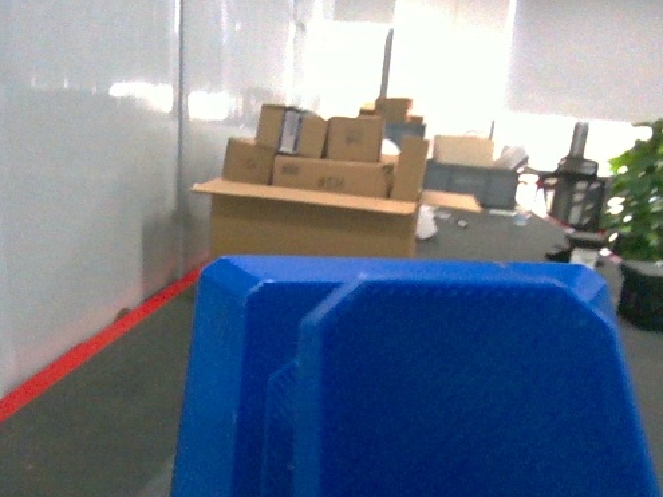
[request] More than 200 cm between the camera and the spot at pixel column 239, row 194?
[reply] No
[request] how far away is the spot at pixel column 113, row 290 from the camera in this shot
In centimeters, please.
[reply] About 102.2 cm
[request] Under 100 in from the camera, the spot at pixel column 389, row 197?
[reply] Yes
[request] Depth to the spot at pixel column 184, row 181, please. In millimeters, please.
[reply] About 1312 mm
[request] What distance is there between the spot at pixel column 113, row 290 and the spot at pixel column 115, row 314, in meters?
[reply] About 0.051 m
